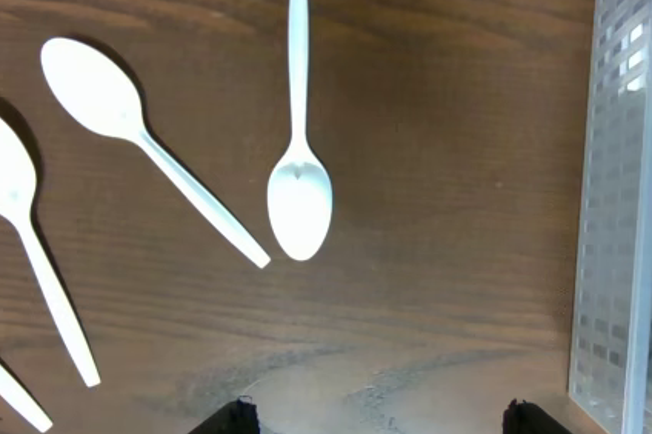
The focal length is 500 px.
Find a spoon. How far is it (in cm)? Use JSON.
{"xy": [97, 94], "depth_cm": 28.2}
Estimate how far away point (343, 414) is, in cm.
29.6
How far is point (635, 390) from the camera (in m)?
0.214
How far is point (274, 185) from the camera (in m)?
0.288
